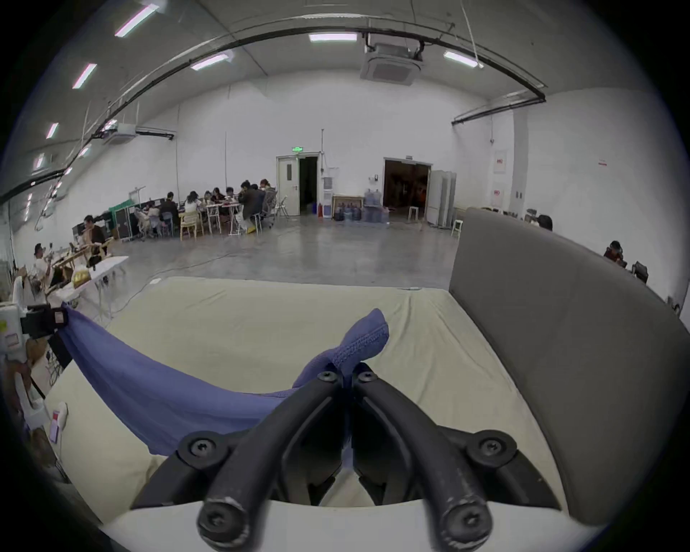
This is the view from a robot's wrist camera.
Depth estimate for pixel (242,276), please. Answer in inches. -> ~97.7 inches.
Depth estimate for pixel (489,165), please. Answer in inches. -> ~225.2 inches.
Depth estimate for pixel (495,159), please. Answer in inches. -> ~209.6 inches.
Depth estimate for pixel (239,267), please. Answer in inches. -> ~106.9 inches.
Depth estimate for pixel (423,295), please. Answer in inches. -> ~42.4 inches.
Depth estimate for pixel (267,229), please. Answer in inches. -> ~187.8 inches.
